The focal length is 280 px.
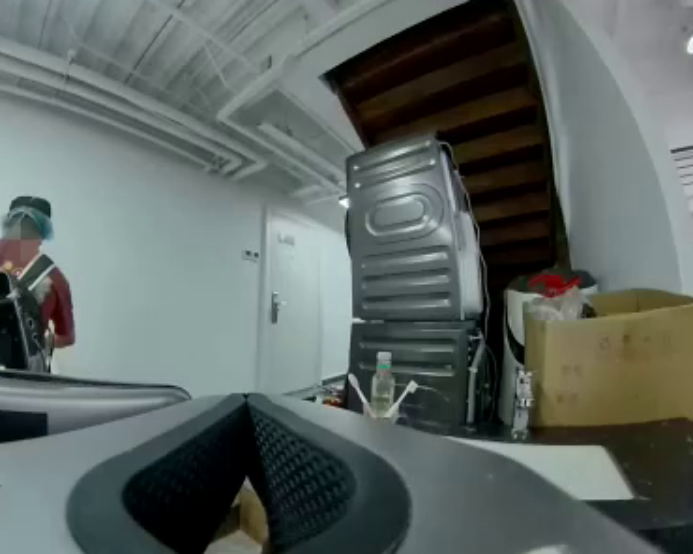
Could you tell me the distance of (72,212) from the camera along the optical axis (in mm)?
1248

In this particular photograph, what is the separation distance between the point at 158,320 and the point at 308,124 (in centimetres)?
213.0

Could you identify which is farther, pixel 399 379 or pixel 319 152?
pixel 319 152

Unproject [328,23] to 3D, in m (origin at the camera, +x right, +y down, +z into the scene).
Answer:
(0.005, -1.348, 1.215)

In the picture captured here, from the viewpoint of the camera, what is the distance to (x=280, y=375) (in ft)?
9.568

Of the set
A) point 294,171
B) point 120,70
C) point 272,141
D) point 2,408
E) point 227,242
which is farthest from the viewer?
point 294,171

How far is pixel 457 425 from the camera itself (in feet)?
2.666

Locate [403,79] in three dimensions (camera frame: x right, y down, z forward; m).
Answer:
(0.465, -1.304, 1.734)

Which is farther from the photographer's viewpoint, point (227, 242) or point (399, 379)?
point (227, 242)

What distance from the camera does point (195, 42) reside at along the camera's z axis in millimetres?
1291

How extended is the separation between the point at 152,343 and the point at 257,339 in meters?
1.088

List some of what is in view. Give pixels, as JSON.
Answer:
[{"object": "box", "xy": [609, 356]}, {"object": "cup", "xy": [392, 407]}]

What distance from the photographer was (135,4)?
87.9 cm

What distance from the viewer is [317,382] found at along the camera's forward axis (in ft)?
11.392

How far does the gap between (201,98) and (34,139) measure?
1.325m

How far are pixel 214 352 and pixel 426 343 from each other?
5.959ft

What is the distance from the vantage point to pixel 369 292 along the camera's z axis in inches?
52.29

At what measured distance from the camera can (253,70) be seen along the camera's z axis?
1.464 m
